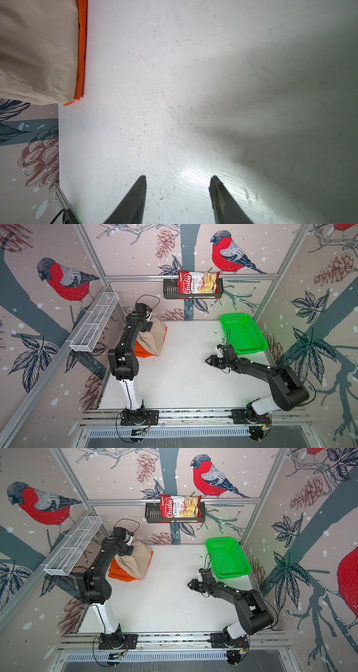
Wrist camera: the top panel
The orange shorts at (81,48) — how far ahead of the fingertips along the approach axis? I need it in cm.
28.9cm in the pointing direction.
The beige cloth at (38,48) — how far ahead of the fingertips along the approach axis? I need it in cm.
23.0cm in the pointing direction.
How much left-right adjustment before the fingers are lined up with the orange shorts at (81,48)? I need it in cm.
Roughly 24.1cm left for the orange shorts at (81,48).
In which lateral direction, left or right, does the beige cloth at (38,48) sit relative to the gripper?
I'm going with left.
